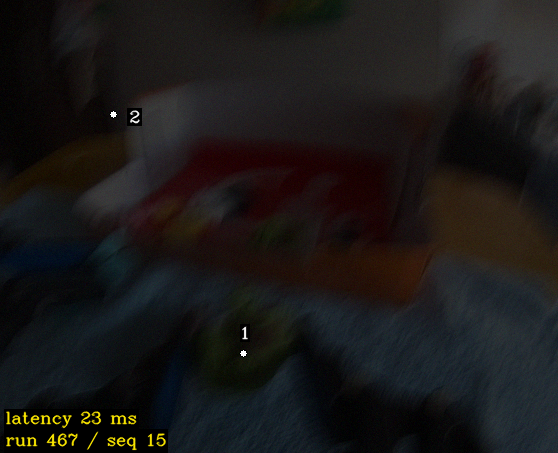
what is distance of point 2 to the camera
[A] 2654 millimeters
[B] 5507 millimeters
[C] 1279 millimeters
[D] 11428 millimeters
[C]

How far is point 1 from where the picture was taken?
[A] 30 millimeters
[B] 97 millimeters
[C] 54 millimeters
[B]

